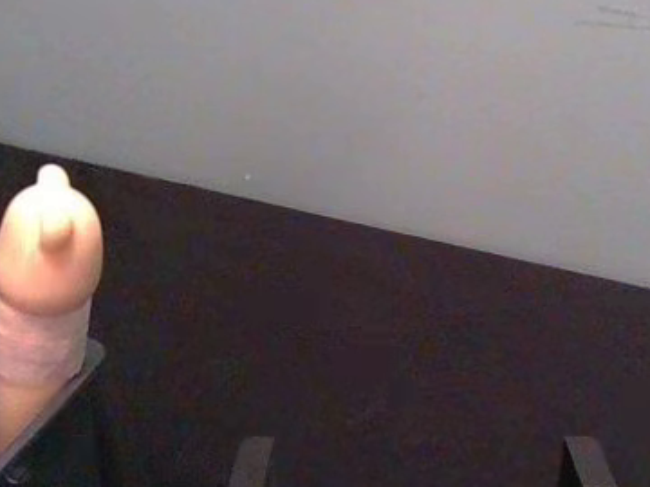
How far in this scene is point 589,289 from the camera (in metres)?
0.383

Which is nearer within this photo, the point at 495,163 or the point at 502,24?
the point at 502,24

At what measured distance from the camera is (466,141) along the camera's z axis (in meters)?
0.393

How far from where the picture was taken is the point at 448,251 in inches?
16.14

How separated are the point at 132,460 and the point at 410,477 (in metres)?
0.105

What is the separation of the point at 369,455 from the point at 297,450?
1.12 inches

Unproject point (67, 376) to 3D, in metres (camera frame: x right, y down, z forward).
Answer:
(-0.048, 0.025, 0.138)

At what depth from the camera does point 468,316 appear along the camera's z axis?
1.176ft

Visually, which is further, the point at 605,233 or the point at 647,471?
the point at 605,233

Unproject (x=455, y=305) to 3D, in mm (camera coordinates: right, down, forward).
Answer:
(68, 32, 365)

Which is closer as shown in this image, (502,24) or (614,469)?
(614,469)

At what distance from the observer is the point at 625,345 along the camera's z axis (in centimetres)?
34.3

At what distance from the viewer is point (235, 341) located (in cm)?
33.4

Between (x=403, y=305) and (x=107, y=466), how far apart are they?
6.29 inches

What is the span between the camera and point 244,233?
0.412m

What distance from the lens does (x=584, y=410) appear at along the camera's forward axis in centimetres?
30.5

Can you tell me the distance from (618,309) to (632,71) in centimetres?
12.4
